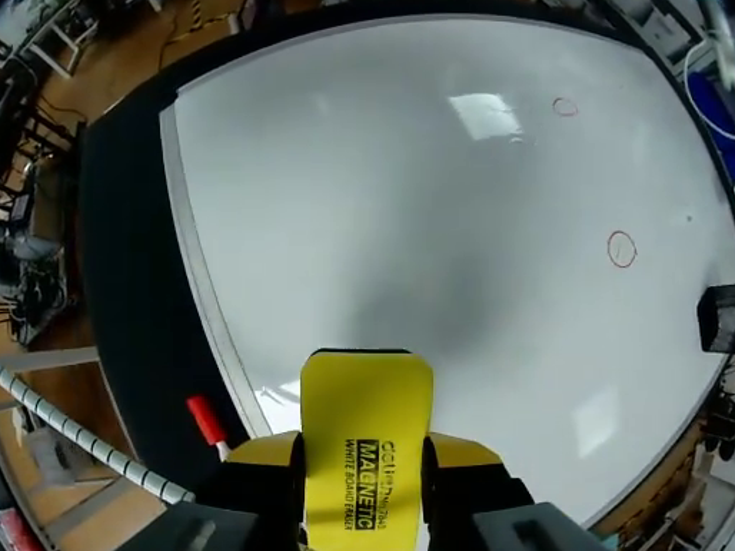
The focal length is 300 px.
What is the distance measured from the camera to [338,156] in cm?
21.1

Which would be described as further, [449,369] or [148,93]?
[148,93]

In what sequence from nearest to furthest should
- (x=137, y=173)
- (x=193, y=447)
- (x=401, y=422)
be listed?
(x=401, y=422) < (x=193, y=447) < (x=137, y=173)

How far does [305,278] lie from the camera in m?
0.197

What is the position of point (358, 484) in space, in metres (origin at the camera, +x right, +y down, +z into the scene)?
(-0.003, 0.073, 0.088)

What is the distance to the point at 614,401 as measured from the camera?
0.189 meters

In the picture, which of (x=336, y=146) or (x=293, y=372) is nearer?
(x=293, y=372)

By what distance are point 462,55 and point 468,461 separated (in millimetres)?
329

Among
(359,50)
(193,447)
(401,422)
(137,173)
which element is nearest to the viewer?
(401,422)

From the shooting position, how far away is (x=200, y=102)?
0.220m

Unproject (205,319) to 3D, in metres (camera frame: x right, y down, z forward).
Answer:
(-0.116, 0.029, 0.191)

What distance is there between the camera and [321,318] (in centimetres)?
19.4

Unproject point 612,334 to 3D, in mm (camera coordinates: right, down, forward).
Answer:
(218, 45, 198)

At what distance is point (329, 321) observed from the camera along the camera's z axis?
0.193m

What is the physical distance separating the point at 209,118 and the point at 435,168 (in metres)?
0.200

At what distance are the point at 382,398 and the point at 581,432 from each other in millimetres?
222

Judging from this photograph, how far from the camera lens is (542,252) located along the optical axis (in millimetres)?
205

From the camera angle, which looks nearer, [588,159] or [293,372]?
[293,372]

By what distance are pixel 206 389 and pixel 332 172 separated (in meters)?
0.183

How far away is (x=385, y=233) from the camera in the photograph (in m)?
0.203

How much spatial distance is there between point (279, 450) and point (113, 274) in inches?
9.19

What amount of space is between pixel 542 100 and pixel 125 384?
46.9 cm

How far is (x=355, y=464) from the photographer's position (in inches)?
3.49
